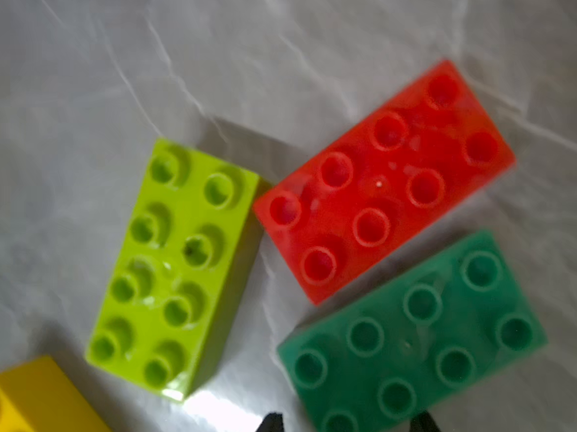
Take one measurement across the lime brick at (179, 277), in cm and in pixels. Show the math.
Physical size ≈ 6.3 cm
Edge pixels: (143, 388), (218, 159)
Size in pixels = √((218 - 143)² + (388 - 159)²) = 241 px
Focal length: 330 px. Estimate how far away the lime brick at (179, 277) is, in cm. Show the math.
Distance from the camera = focal length × physical size / size in pixels = 330 × 6.3 / 241 = 8.6 cm
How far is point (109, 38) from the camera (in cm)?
11.5
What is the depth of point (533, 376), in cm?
10.2
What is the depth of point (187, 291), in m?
0.092
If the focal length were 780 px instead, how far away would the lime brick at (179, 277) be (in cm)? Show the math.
Distance from the camera = focal length × physical size / size in pixels = 780 × 6.3 / 241 = 20.4 cm
